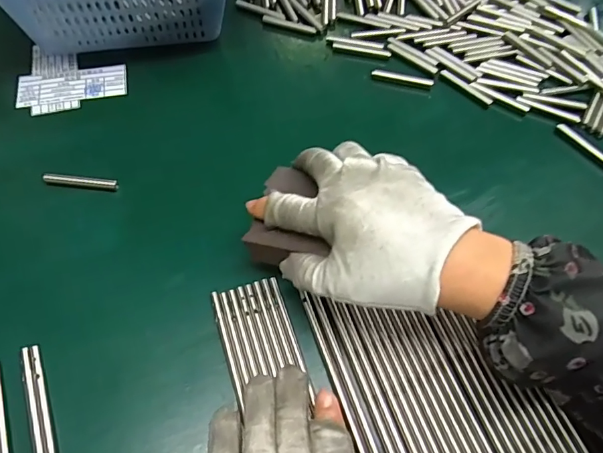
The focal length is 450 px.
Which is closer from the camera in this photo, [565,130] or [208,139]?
[565,130]

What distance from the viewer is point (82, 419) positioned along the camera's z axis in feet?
1.252

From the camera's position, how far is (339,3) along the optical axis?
49.3 centimetres

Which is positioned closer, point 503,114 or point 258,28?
point 503,114

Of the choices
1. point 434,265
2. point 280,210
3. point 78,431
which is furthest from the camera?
point 78,431

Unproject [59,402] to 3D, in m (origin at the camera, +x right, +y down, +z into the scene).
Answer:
(-0.197, 0.143, 0.375)

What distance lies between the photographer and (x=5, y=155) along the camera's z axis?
1.280 ft

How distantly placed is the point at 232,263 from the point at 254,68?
0.200m

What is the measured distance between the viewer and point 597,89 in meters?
0.424

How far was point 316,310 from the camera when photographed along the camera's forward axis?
31.0 centimetres

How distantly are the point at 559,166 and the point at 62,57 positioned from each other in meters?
0.473

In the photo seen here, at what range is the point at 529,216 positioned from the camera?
0.361 metres

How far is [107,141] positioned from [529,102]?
0.396 metres

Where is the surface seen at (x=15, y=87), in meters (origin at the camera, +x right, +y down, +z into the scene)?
(-0.265, -0.129, 0.424)

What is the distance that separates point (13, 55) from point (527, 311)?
1.647 feet

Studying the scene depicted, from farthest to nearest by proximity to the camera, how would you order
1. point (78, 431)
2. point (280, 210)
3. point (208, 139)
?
point (208, 139), point (78, 431), point (280, 210)

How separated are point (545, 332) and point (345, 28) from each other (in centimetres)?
38.1

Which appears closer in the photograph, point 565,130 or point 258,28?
point 565,130

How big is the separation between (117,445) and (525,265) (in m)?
0.349

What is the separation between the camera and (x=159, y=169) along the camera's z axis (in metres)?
0.450

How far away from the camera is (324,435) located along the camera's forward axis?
0.835 feet

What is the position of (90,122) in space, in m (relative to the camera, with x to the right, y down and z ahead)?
(-0.195, -0.096, 0.422)

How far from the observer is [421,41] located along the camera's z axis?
46.0cm
